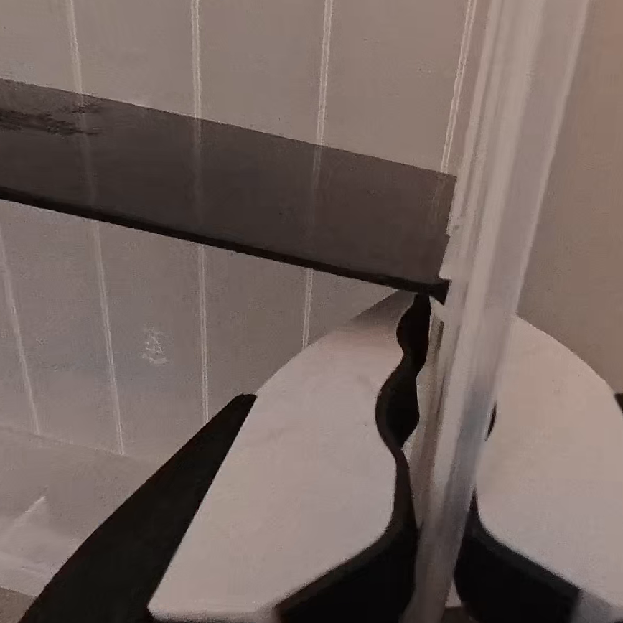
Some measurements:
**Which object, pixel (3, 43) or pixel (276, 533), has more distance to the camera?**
Probably pixel (3, 43).

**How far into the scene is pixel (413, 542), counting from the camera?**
Pixel (413, 542) sits about 81mm away.

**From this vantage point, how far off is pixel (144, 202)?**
Around 119mm.

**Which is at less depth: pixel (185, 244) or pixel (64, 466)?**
It's pixel (185, 244).

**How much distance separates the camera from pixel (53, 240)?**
Somewhere near 205mm.

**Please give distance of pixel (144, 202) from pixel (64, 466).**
It comes to 158mm.

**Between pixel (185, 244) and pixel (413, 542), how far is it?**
134mm

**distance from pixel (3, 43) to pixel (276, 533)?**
Just about 167mm.

